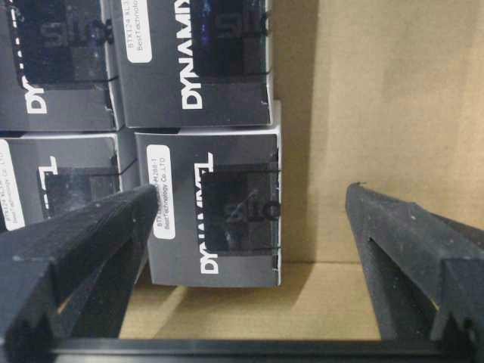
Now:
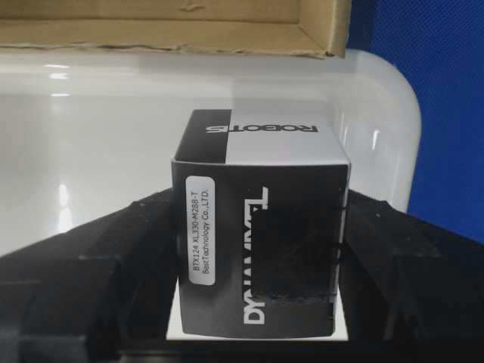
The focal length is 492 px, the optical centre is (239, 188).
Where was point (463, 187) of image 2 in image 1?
out of view
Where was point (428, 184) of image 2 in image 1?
out of view
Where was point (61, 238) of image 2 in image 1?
on the gripper
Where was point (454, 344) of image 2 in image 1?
on the gripper
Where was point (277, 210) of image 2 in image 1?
moved
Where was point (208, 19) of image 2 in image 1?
hidden
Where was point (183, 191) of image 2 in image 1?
moved
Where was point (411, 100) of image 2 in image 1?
out of view
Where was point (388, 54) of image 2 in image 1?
out of view
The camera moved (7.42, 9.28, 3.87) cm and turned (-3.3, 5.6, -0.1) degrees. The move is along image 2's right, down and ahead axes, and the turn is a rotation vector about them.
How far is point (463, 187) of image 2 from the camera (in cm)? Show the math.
Match in image 1: out of view, so can't triangulate
Depth ≈ 23.6 cm
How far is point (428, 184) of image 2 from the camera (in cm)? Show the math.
Match in image 1: out of view, so can't triangulate
Depth ≈ 23.6 cm
